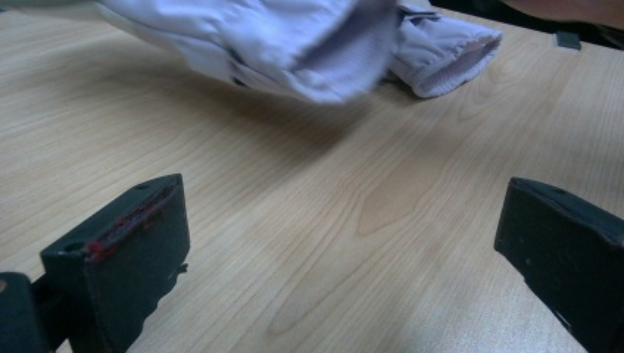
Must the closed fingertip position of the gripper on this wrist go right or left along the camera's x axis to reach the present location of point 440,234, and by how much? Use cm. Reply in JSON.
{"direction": "right", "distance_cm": 5.2}

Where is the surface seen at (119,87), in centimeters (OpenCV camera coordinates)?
(-14.8, -6.9, 24.4)

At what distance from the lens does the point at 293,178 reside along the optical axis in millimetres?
177

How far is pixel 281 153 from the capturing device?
0.630 feet

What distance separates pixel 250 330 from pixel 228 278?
0.024 m

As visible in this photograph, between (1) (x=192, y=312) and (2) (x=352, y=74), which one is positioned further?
(2) (x=352, y=74)

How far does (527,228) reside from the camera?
7.8 centimetres

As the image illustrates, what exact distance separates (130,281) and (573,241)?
3.54 inches

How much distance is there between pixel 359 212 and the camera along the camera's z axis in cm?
16.1

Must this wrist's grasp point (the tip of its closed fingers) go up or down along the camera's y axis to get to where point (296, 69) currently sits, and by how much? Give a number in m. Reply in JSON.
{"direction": "up", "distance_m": 0.056}

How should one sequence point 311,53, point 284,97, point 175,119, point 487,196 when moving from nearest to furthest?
point 311,53 → point 487,196 → point 175,119 → point 284,97

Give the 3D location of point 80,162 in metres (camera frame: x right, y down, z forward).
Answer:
(-0.133, -0.008, 0.181)

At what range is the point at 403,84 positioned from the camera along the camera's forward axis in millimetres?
259

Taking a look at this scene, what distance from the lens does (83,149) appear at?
19.0 centimetres

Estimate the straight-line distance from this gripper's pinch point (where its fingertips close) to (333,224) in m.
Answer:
0.044

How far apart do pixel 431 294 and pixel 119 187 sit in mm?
161

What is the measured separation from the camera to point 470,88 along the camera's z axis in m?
0.256

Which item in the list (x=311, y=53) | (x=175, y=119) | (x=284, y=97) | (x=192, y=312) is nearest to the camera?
(x=192, y=312)

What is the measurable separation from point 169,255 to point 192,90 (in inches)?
7.77

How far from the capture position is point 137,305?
0.209 ft

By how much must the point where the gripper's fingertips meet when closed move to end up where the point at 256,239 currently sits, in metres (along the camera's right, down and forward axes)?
(-0.035, 0.021, 0.034)

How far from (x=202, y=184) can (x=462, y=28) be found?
22.1cm

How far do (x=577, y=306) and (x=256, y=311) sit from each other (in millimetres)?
99

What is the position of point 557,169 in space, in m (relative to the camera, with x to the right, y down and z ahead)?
(0.146, -0.004, 0.188)

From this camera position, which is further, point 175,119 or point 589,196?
point 175,119

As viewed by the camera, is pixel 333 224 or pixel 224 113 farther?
pixel 224 113

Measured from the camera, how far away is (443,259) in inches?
5.60
